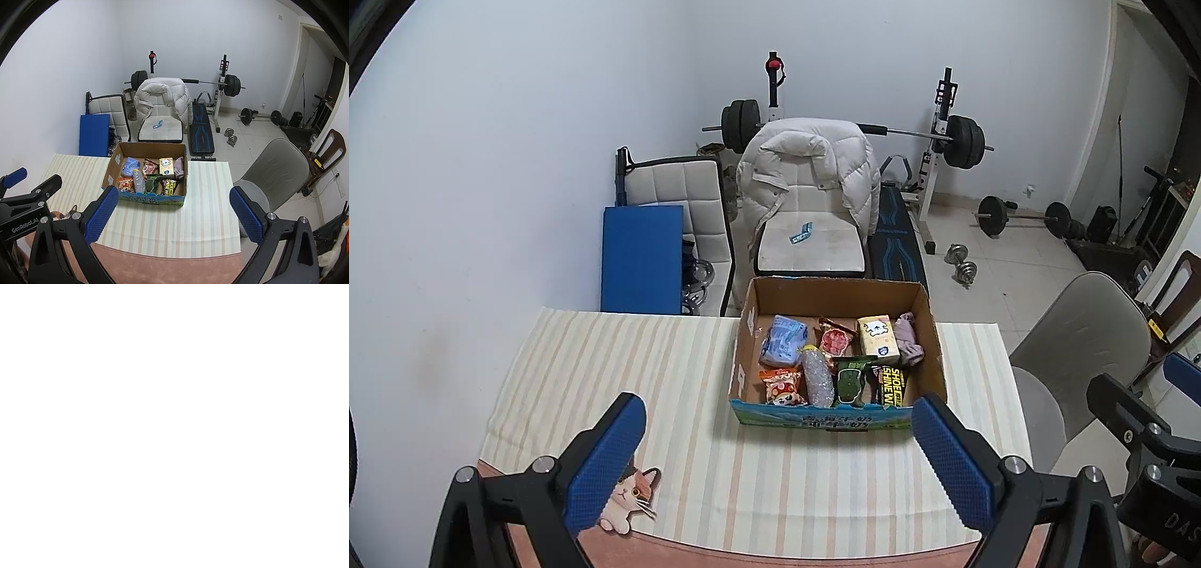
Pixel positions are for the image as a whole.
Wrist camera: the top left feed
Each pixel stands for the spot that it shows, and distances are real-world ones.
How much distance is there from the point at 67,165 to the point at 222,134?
72.14 inches

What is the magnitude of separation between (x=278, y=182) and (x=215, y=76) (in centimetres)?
170.6

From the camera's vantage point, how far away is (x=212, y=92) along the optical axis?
6.381 ft

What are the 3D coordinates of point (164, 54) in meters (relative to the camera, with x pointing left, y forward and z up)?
(0.132, 1.556, 1.299)

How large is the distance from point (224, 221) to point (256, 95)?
2252mm

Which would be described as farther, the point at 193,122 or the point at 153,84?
the point at 193,122

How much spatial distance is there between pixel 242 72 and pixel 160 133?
1.61 metres

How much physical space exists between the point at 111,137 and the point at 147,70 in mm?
1206

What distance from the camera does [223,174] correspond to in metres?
0.62

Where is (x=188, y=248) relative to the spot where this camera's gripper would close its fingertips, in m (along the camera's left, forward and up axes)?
(-0.054, 0.267, -0.339)

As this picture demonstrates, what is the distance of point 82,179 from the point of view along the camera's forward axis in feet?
1.92

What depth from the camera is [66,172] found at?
1.993 feet

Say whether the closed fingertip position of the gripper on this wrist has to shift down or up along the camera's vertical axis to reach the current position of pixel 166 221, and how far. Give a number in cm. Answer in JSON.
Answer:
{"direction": "down", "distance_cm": 25.4}

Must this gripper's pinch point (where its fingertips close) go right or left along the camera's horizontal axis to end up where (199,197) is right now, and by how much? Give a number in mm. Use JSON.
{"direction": "right", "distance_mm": 110}

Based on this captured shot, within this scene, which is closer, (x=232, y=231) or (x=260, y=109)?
(x=232, y=231)

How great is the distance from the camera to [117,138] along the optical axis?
3.933 feet

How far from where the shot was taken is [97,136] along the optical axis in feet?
3.33

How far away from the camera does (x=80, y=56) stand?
0.74m

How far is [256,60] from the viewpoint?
1442 mm

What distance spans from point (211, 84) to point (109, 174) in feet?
6.24

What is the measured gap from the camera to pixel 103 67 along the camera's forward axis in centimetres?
114.6

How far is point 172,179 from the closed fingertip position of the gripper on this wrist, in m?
0.46

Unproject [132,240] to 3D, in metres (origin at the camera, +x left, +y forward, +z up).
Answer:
(0.159, 0.414, -0.358)

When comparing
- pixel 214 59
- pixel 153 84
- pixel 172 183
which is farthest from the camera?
pixel 214 59

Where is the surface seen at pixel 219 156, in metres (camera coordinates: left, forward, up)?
(-0.564, 1.585, -0.103)

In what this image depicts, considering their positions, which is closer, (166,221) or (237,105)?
(166,221)

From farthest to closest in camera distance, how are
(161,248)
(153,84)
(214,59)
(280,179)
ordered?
(214,59), (153,84), (280,179), (161,248)
